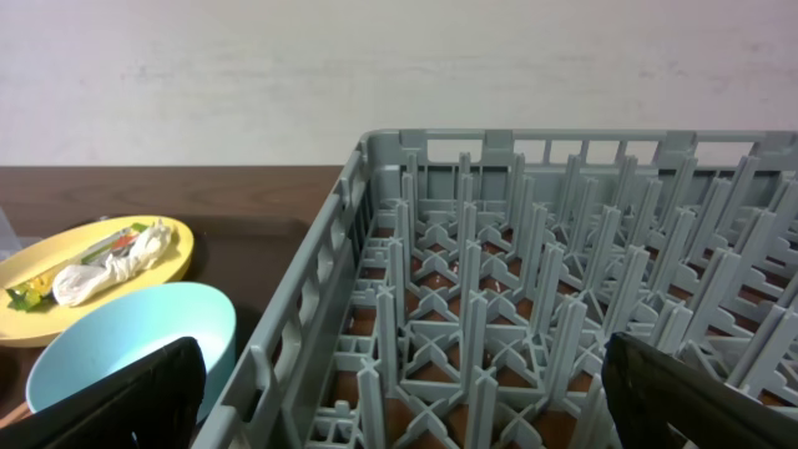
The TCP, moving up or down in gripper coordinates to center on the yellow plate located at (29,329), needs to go 6.0 in down.
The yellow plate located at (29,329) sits 15.7 in from the gripper's fingertips.
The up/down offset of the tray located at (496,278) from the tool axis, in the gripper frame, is 5.2 in down.
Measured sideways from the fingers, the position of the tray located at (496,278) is 3.6 in right.
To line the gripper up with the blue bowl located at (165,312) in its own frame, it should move 7.0 in left and 4.7 in down.
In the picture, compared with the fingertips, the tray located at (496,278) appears higher.
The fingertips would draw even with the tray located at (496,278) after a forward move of 9.8 in.
